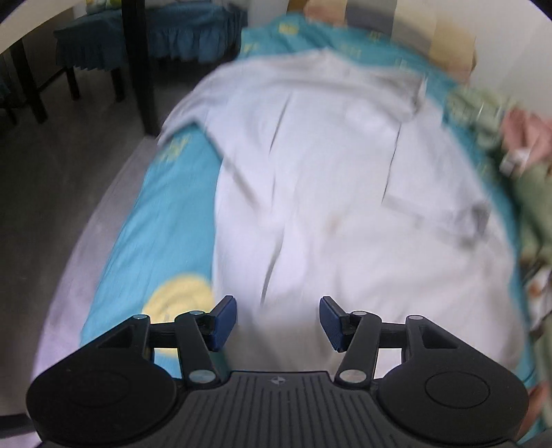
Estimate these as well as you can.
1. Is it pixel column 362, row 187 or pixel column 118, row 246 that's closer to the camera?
Pixel column 118, row 246 is closer to the camera.
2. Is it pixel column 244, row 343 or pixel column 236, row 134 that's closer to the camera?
Pixel column 244, row 343 is closer to the camera.
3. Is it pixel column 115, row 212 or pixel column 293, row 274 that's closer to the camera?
Pixel column 293, row 274 is closer to the camera.
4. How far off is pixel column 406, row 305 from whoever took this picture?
24.6 cm.
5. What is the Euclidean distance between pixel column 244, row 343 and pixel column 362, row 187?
Roughly 23.6 cm in a straight line.
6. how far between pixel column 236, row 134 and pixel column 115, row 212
About 58.2 cm apart.
